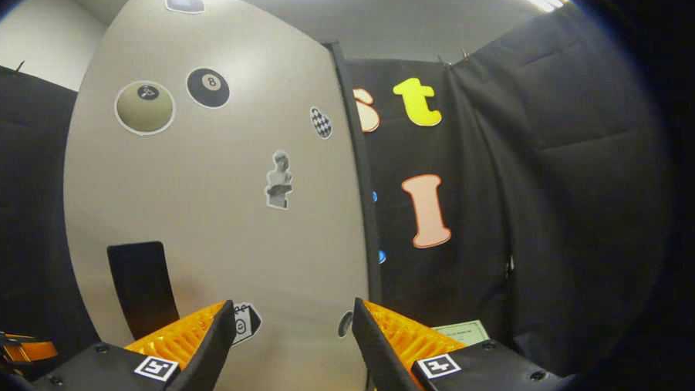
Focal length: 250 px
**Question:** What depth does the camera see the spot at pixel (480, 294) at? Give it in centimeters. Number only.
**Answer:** 82.6

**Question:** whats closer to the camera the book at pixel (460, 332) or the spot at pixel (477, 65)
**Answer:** book at pixel (460, 332)

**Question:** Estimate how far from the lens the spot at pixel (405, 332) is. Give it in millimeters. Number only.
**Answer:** 105

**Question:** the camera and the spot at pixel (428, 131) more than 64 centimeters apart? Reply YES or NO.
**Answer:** YES

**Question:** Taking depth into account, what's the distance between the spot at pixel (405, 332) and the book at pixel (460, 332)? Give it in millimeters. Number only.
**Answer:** 669

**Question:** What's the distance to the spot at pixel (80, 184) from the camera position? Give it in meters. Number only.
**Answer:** 0.081

